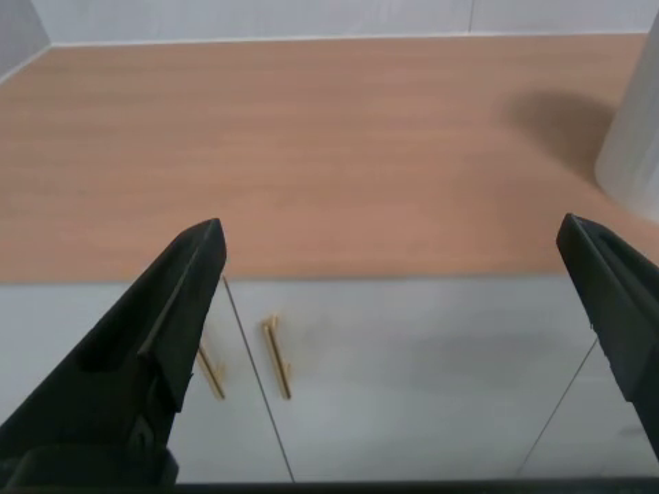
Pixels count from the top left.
Figure out the depth difference between the surface at (523,464) and the closer surface at (184,434) Answer: 14.8 cm.
How big is the depth gap between the surface at (88,236) and the surface at (363,283)? Answer: 6.1 cm.
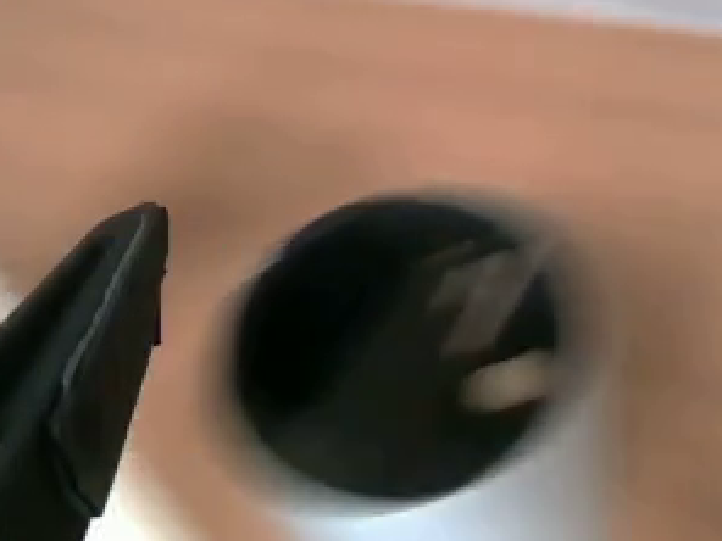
How big is the depth gap between the surface at (306,98) and the surface at (630,137)? Answer: 15.3 cm.
